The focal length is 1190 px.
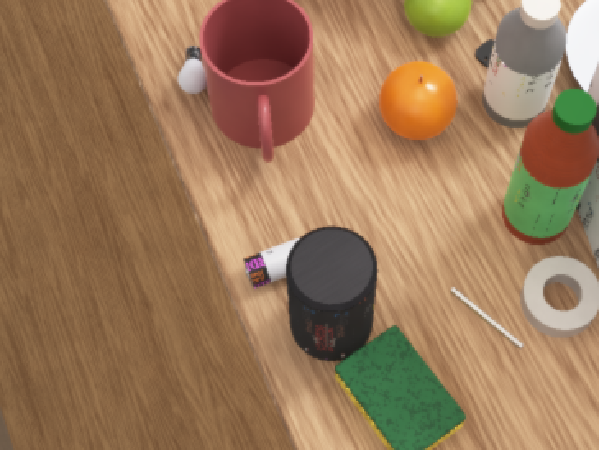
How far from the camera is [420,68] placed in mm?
990

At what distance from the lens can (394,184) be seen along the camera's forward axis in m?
1.01

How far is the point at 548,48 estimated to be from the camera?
929mm

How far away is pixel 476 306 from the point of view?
0.96 m

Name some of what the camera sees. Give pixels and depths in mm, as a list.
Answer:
- sponge (399, 396): 910 mm
- bottle (552, 169): 868 mm
- battery (268, 265): 957 mm

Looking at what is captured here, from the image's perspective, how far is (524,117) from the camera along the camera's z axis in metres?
1.01

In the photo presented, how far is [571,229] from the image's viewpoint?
3.251ft

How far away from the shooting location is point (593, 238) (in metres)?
0.97

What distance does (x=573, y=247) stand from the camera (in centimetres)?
98.4
